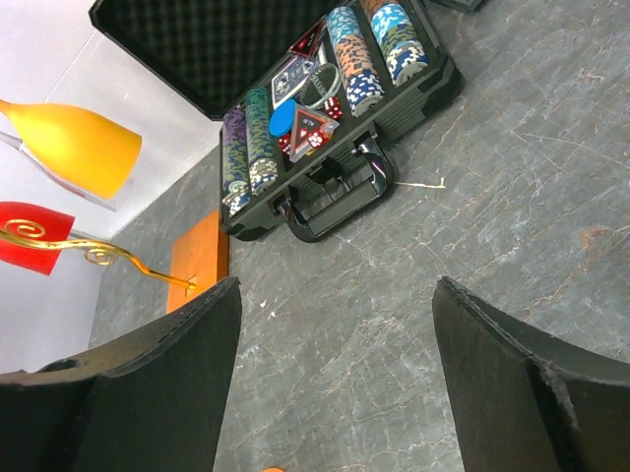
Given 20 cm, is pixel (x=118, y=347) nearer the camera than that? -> yes
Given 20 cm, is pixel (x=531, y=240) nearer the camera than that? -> no
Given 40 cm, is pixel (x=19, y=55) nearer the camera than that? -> no
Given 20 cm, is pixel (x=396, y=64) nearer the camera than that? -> no
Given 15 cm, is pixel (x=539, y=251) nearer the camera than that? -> no
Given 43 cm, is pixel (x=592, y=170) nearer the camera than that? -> yes
